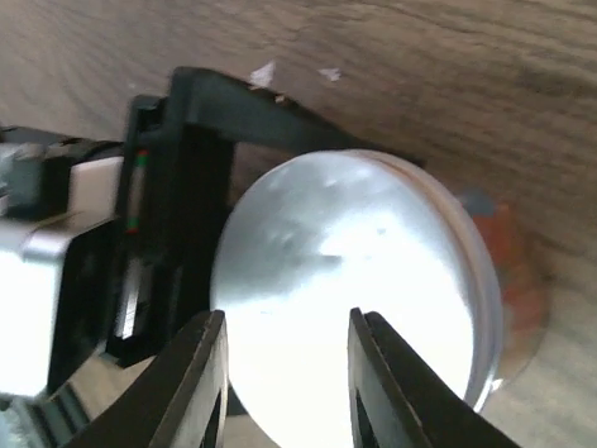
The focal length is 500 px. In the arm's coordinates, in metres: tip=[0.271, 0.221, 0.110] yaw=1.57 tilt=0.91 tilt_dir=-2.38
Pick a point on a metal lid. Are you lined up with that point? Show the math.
Metal lid: at (333, 234)
Spot straight below the gripper: (477, 299)
Gap right in the image ≈ -0.012 m
Gap up in the image ≈ 0.021 m
Image right, in the arm's axes = (cos(yaw), sin(yaw)) = (cos(1.57), sin(1.57)) = (0.001, 1.000)
Image up, in the arm's axes = (-sin(yaw), cos(yaw)) = (-1.000, 0.001)
Move = gap right × image right + gap up × image up = -0.012 × (0.001, 1.000) + 0.021 × (-1.000, 0.001) = (-0.021, -0.012) m
New position = tip + move = (0.271, 0.221) + (-0.021, -0.012) = (0.250, 0.209) m
Distance to move = √((-0.021)² + (-0.012)²) = 0.024 m
Lined up (within 0.02 m)? 0.024 ≥ 0.02, so no
